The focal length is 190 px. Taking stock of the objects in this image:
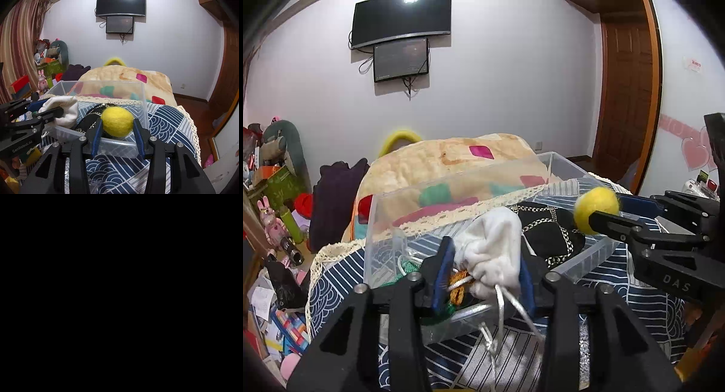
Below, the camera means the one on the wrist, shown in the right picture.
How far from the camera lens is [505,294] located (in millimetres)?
90

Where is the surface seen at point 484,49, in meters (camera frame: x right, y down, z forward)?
(0.000, -1.130, 1.120)

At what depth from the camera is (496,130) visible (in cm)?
154.3

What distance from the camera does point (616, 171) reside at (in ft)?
5.68

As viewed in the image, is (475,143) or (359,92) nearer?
(475,143)

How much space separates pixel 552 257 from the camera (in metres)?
0.14

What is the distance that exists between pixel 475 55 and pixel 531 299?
1541mm

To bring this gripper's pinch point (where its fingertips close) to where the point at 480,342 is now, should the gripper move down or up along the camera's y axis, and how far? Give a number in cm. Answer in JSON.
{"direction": "down", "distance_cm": 9.6}

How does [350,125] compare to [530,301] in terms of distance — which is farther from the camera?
[350,125]

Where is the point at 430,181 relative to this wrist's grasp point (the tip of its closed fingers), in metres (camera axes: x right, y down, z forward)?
(-0.065, -0.051, 0.089)

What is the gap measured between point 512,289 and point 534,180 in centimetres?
21.3

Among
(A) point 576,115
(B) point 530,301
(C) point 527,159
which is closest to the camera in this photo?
(B) point 530,301

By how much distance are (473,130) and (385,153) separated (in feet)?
2.43

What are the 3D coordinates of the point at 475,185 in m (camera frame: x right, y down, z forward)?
(-0.012, -0.013, 0.245)

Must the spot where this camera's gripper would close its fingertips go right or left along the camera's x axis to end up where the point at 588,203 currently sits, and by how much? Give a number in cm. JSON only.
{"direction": "right", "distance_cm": 9.1}

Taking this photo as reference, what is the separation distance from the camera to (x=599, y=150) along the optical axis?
1.92 m

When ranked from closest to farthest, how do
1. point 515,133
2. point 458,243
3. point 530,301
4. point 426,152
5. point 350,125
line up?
point 530,301 < point 458,243 < point 426,152 < point 350,125 < point 515,133

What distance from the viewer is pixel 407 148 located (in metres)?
0.67

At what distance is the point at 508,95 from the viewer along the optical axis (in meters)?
1.40

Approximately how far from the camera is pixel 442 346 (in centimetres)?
12.3

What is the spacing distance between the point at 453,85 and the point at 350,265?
137.4 cm

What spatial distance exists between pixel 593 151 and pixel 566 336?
97.99 inches

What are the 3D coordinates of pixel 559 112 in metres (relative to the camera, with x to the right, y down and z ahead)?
(0.771, -0.844, 1.663)

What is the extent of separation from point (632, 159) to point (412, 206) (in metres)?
2.12

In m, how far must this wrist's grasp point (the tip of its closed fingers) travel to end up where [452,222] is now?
0.13

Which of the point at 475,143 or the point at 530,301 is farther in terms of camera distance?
the point at 475,143

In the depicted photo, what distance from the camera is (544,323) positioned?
0.14 metres
